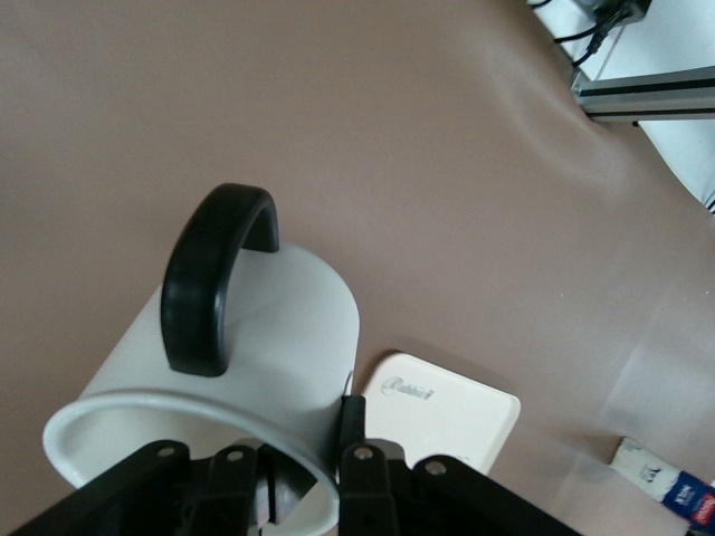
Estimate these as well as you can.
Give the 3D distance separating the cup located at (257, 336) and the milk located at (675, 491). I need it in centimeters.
100.8 cm

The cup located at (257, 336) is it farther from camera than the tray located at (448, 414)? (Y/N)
N

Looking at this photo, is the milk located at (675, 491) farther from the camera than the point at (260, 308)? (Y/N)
Y

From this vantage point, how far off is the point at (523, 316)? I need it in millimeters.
651 mm

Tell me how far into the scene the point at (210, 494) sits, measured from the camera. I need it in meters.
0.095 m

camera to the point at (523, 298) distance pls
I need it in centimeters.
63.9 cm

